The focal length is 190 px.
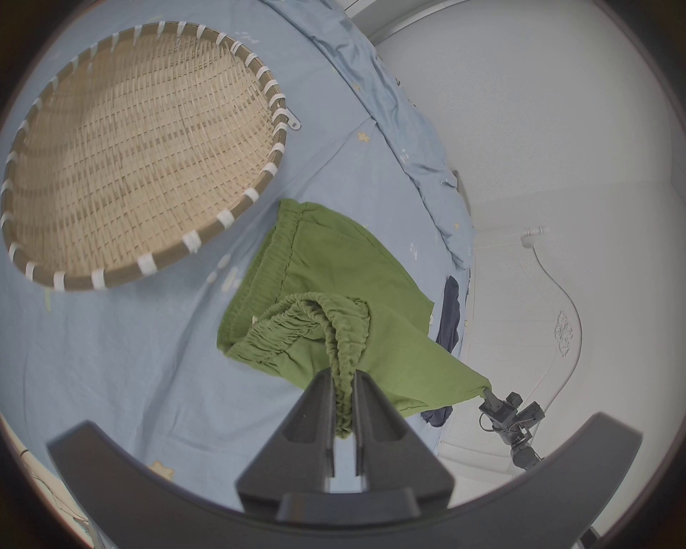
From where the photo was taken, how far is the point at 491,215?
4.129 feet

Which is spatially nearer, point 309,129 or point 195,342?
point 195,342

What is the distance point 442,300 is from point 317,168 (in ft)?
1.940

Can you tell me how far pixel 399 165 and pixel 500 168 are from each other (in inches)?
54.26

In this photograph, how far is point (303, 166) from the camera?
0.233 meters

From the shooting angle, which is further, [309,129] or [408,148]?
[408,148]

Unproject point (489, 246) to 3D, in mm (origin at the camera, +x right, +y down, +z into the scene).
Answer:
(1014, -197, 1075)

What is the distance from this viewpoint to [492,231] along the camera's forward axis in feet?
3.803

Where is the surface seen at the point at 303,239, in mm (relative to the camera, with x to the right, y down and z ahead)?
(-45, -40, 203)

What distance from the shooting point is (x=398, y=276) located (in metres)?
0.367

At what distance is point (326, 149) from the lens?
26.6cm

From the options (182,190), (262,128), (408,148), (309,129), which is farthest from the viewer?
(408,148)

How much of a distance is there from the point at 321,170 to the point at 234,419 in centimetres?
33.8

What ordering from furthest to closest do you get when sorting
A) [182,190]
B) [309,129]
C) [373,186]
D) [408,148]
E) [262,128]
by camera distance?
[408,148]
[373,186]
[309,129]
[262,128]
[182,190]

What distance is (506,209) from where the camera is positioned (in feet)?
3.859

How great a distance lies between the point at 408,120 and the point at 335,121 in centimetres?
29.4

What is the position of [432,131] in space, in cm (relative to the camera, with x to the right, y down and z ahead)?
(34.0, -55.0, 55.8)

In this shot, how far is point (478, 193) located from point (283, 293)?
6.114 ft

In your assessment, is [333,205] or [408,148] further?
[408,148]

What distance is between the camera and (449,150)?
1144 millimetres

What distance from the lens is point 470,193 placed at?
4.492ft

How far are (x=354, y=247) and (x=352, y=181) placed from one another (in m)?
0.131

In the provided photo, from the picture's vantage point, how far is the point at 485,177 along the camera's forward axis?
1.196 metres
